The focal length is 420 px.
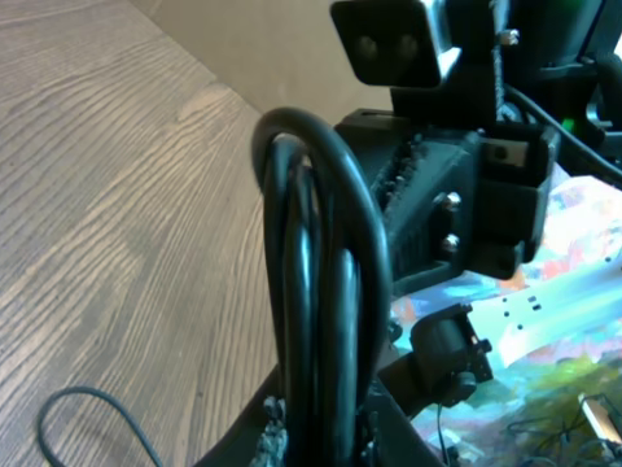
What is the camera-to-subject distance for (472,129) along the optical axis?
0.179 m

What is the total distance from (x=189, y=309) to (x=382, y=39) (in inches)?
13.44

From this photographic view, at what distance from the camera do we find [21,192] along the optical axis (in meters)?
0.380

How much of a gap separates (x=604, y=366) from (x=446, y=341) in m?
1.130

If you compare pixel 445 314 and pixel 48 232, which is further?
pixel 445 314

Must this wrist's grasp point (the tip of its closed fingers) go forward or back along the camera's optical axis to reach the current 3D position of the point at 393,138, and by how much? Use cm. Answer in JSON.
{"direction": "forward", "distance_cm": 8.4}

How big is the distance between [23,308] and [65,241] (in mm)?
76

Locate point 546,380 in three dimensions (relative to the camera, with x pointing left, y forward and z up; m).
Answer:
(-0.739, 1.282, -0.462)

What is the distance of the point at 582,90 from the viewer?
0.719 ft

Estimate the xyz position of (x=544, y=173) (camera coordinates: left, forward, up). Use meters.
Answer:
(-0.094, 0.165, 0.024)

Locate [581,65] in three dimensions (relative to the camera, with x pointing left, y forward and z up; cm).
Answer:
(-14.2, 21.3, 8.8)

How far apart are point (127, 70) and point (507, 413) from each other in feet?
4.782

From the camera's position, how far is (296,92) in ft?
2.807

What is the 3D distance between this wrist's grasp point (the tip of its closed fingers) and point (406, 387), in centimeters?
40.2

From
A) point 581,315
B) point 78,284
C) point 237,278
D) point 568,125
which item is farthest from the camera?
point 237,278

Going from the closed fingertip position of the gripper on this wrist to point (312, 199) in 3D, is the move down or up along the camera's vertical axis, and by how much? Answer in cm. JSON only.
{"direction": "up", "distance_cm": 4.0}

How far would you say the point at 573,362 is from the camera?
1234 millimetres

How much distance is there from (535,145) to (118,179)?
43.4 centimetres

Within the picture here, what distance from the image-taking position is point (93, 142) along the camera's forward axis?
0.485m

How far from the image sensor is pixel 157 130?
0.587 metres

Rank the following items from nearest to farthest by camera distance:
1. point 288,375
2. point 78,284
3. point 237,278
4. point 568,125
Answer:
1. point 288,375
2. point 568,125
3. point 78,284
4. point 237,278

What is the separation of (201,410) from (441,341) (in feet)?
0.806

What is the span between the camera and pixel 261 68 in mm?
831

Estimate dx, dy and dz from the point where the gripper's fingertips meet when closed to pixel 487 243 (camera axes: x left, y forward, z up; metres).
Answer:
(-0.077, 0.092, 0.029)

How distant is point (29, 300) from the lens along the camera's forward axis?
0.326m

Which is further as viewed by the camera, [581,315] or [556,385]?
[556,385]
